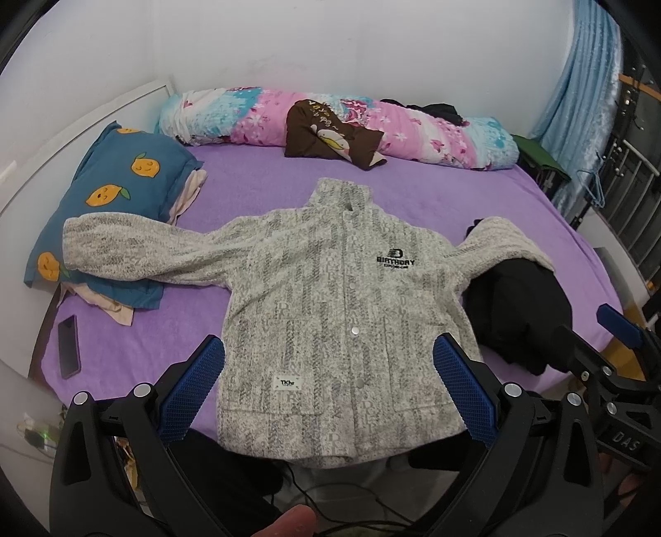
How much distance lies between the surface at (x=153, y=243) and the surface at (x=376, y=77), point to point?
131.4 centimeters

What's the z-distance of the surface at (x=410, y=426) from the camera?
37.3 centimeters

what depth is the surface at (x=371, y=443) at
35.7 centimeters

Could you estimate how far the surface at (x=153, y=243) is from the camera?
43.5 centimeters

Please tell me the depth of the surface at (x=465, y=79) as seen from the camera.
102.0 centimeters

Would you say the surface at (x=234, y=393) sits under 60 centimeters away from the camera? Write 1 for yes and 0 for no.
1

